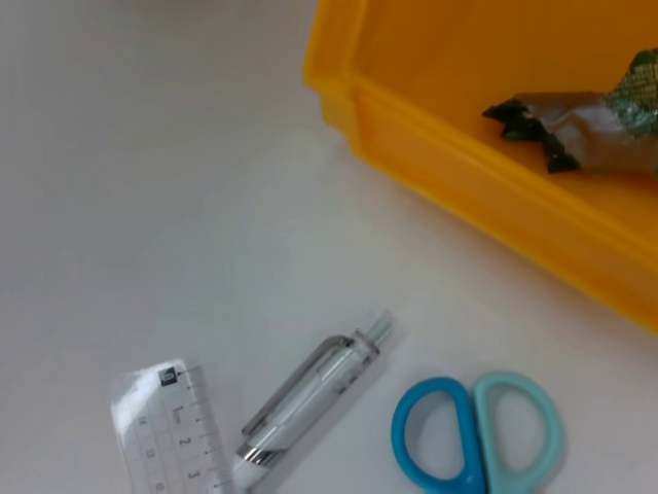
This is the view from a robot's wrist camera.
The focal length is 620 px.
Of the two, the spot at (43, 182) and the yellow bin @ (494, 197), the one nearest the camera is the yellow bin @ (494, 197).
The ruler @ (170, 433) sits 19.6cm from the camera.
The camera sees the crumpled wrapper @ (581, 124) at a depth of 20.6cm.
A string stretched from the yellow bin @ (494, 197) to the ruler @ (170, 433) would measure 12.2cm.
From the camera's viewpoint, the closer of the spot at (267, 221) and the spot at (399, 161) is the spot at (399, 161).
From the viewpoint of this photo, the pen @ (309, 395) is 19.7cm away.
